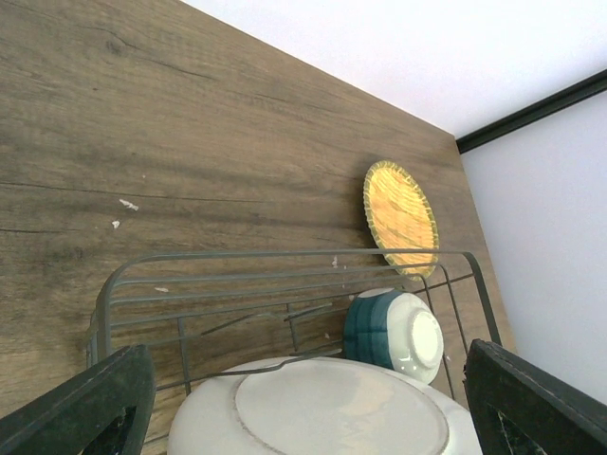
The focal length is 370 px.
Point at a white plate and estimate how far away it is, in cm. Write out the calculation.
Location: (332, 407)
Edges: (181, 406), (460, 406)
Apparent size = 460 - 181 = 279 px
Actual size: about 18.5 cm
Distance from the camera = focal length * actual size / apparent size = 370 * 18.5 / 279 = 24.5 cm
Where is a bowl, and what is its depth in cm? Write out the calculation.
Location: (393, 332)
Edges: (347, 315), (443, 346)
Apparent size = sqrt((443 - 347)^2 + (346 - 315)^2) = 101 px
Actual size: about 10.1 cm
Distance from the camera = focal length * actual size / apparent size = 370 * 10.1 / 101 = 37.0 cm
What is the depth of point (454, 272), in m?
0.646
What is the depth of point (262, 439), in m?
0.189
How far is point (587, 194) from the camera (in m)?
0.715
